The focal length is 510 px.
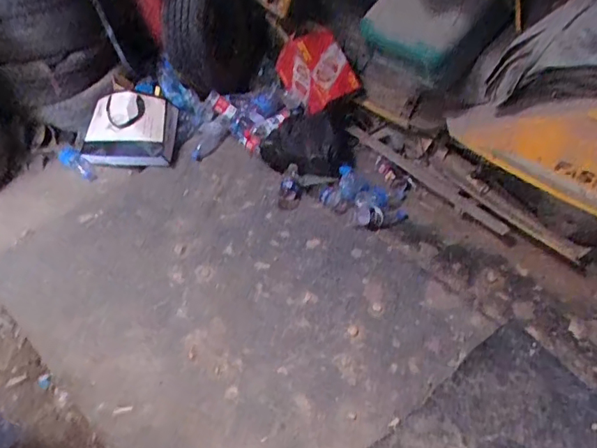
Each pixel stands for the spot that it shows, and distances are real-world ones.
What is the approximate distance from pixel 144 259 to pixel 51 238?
0.254 metres

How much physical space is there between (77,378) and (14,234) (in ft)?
1.555

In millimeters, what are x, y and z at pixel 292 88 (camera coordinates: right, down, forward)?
(-17, -382, 1449)

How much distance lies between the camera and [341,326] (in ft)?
4.811

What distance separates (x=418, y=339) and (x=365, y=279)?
23.4 cm

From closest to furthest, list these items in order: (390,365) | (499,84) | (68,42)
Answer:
1. (499,84)
2. (68,42)
3. (390,365)

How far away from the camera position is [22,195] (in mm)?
1485

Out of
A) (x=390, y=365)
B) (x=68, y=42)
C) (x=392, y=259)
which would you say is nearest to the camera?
(x=68, y=42)

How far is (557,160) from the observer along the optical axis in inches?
42.10

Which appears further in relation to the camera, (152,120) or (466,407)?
(152,120)

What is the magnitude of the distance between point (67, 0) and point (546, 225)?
1.338 m

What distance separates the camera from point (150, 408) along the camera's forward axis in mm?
1306

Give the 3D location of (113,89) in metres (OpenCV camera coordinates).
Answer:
(-0.502, -0.364, 1.387)

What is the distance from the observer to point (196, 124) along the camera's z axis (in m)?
1.496

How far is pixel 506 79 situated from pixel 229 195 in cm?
85.4

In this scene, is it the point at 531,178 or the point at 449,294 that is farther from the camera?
the point at 449,294

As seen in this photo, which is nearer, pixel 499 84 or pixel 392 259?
pixel 499 84

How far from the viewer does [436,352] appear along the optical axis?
4.532ft

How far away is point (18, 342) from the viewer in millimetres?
1370

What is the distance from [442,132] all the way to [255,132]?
0.566 metres

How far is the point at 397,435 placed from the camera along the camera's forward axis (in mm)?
1286

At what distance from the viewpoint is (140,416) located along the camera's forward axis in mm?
1307

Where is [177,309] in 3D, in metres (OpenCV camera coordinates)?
(-0.353, 0.249, 1.491)
